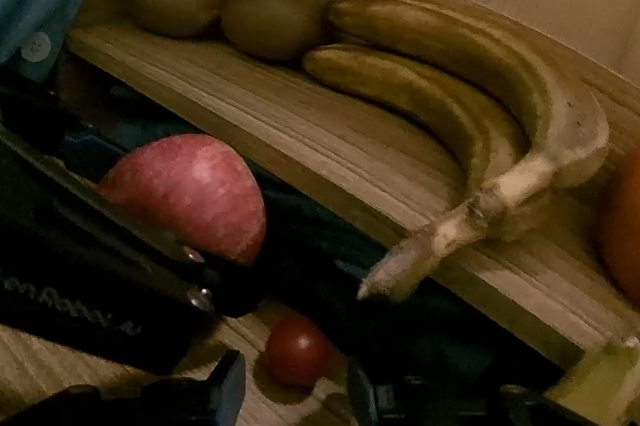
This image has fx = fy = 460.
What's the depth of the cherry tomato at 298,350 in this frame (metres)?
0.164 metres
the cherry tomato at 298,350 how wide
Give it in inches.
1.0 inches
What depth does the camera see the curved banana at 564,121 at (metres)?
0.135 metres
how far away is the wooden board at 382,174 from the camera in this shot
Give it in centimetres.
17.3 centimetres
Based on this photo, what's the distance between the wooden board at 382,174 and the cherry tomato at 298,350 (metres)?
0.073 metres
